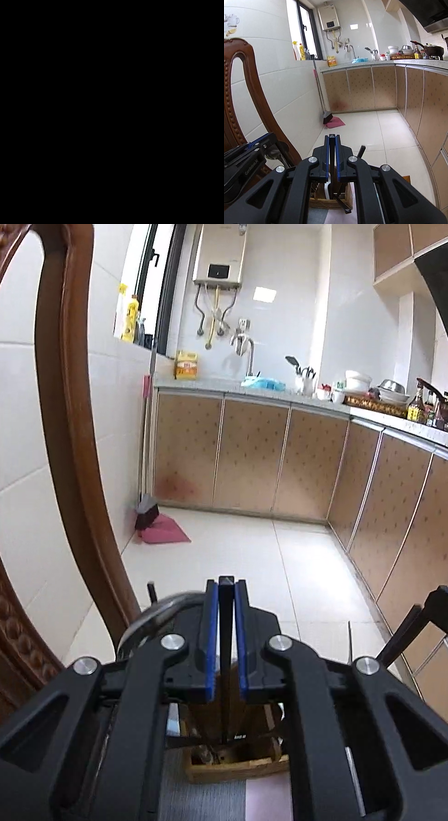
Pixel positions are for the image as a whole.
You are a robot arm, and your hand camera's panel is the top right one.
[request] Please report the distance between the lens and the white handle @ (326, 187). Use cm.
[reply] 20.2 cm.
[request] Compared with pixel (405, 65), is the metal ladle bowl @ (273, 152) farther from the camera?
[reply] No.
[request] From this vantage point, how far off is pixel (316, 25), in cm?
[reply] 162.7 cm.
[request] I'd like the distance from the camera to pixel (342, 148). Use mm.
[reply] 95 mm.
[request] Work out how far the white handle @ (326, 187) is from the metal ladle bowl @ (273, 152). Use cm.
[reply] 14.3 cm.
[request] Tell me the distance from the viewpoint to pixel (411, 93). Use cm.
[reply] 92.8 cm.
